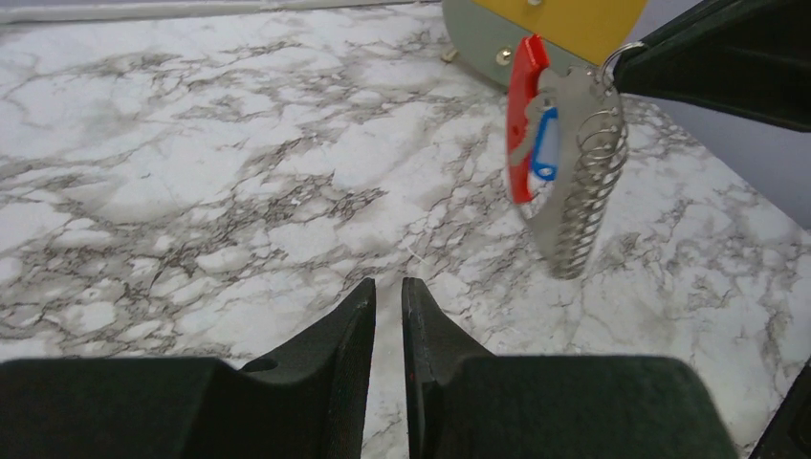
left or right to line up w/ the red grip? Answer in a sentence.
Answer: The answer is right.
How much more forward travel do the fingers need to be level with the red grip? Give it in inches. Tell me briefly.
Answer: 5.2 inches more.
